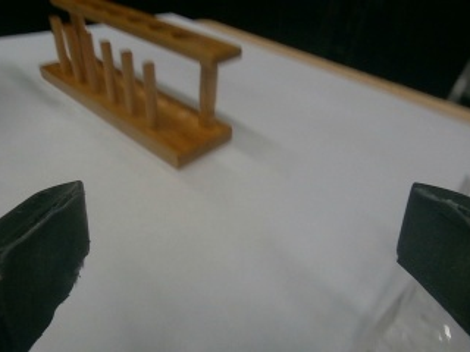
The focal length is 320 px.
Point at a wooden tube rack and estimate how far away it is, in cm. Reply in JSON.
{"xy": [178, 129], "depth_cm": 27.8}
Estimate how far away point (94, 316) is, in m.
0.16
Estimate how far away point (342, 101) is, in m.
0.38
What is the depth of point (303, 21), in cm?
145.3
